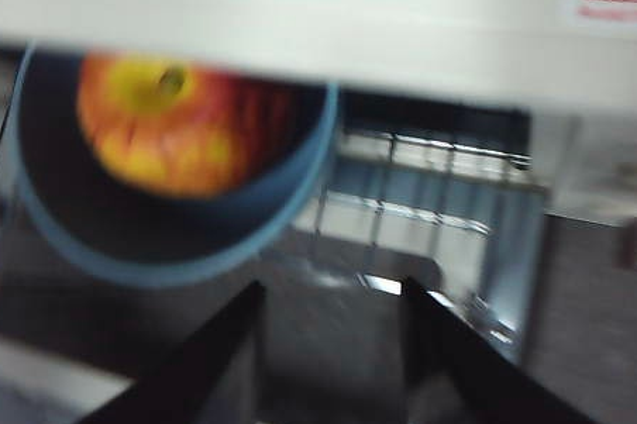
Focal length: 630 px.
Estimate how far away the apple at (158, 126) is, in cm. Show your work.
Physical span ≈ 6.9 cm
Endpoints: (76, 111), (278, 148)
Apparent span = √((278 - 76)² + (148 - 111)²) = 205 px
Distance = focal length · physical span / apparent span = 630 · 6.9 / 205 = 21.2 cm
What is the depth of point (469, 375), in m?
0.085
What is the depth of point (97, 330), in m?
0.342
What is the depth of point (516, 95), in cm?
10.6
